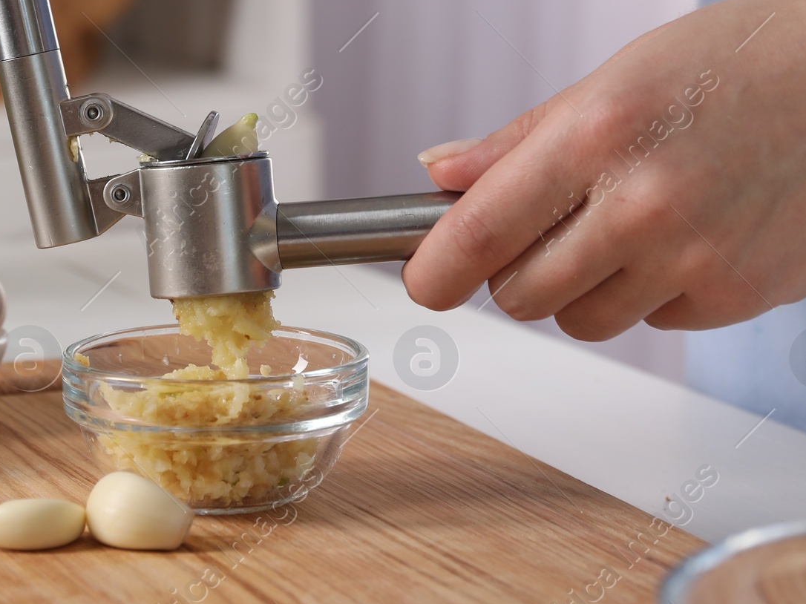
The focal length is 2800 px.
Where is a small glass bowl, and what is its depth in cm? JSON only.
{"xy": [217, 412], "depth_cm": 65.0}
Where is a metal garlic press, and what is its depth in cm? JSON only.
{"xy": [39, 105], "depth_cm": 64.6}
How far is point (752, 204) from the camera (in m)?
0.631
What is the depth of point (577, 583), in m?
0.599
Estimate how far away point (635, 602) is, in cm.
58.8
